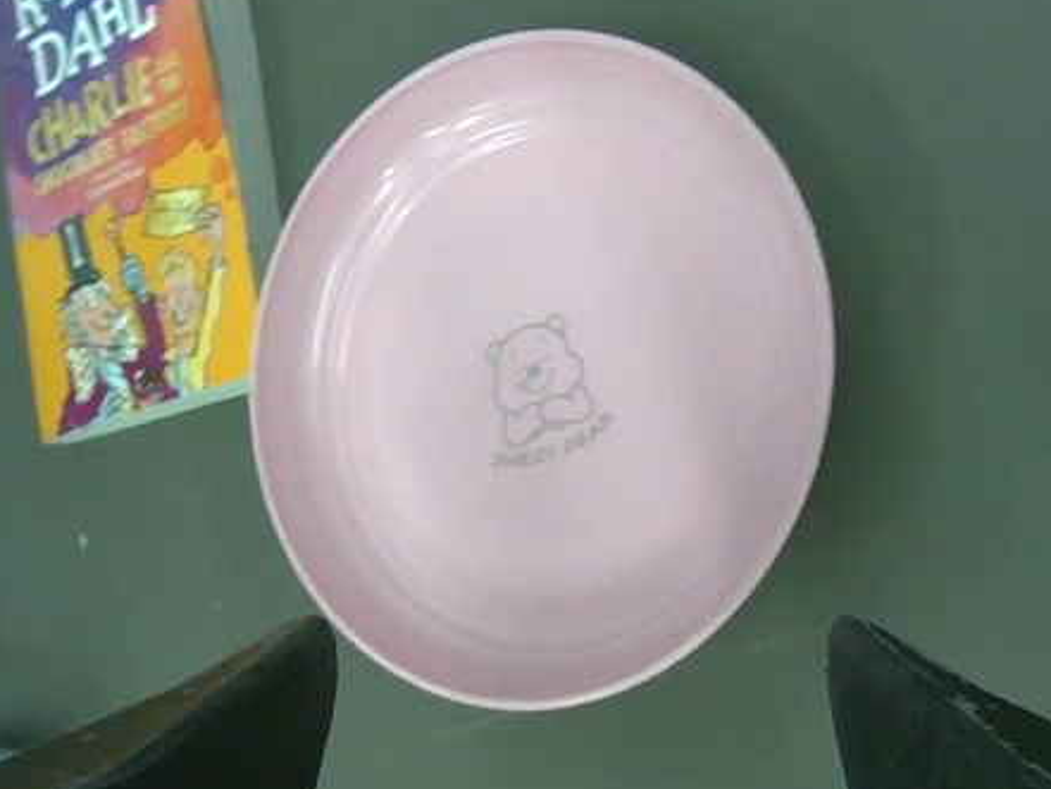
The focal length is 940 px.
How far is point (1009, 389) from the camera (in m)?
0.256
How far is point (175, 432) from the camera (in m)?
0.373
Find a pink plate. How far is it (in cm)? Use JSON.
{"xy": [544, 370], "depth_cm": 30.1}
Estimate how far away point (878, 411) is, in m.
0.270
